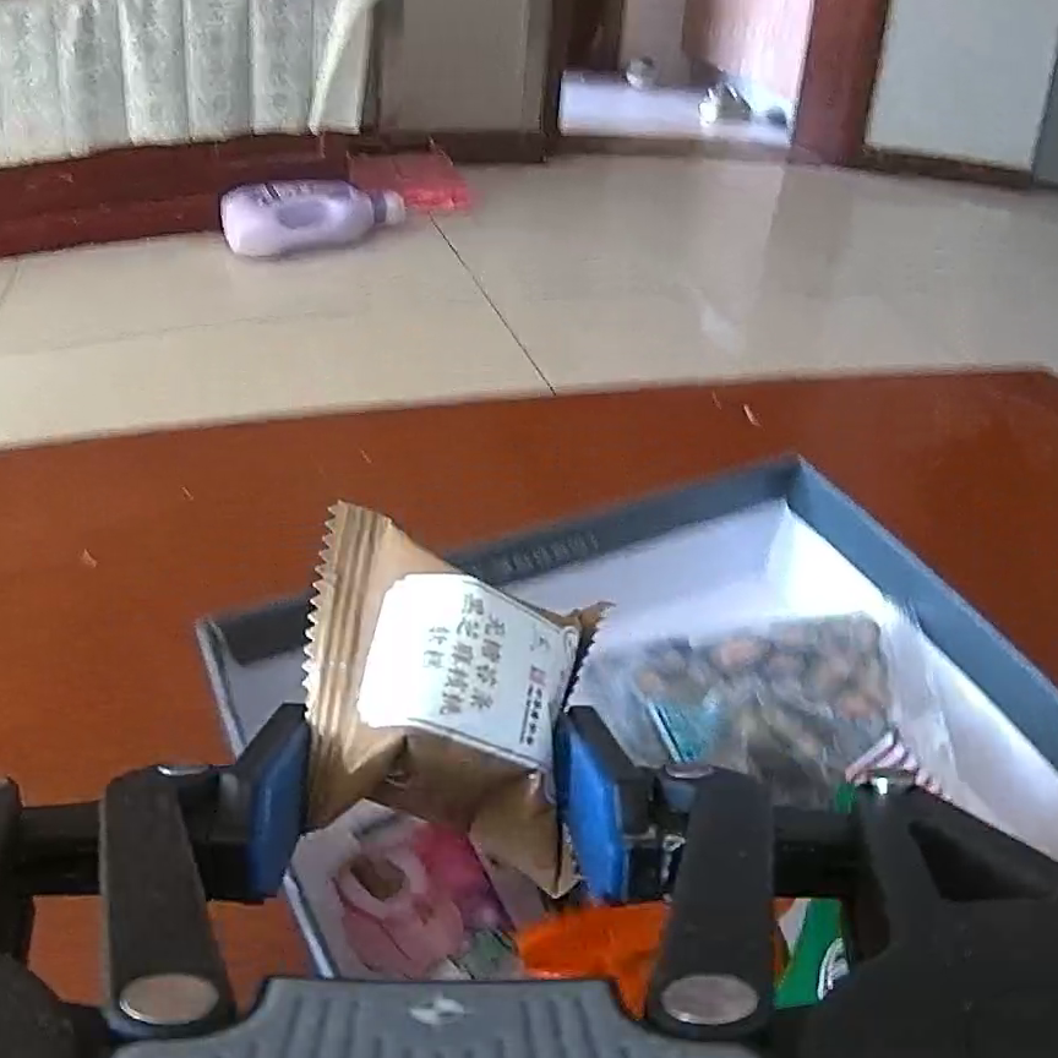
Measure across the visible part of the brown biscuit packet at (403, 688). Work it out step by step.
Physical span ~ 3.5 cm
Edge pixels: (306, 668), (554, 721)
Span in the image = sqrt((554 - 306)**2 + (721 - 668)**2) = 254 px
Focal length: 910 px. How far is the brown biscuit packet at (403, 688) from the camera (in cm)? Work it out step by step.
Depth = focal length * physical span / span in the image = 910 * 3.5 / 254 = 12.5 cm
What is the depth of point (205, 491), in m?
0.284
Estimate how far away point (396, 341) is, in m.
1.318
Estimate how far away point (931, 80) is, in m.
2.152
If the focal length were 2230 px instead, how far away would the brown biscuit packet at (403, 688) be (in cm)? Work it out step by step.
Depth = focal length * physical span / span in the image = 2230 * 3.5 / 254 = 30.7 cm
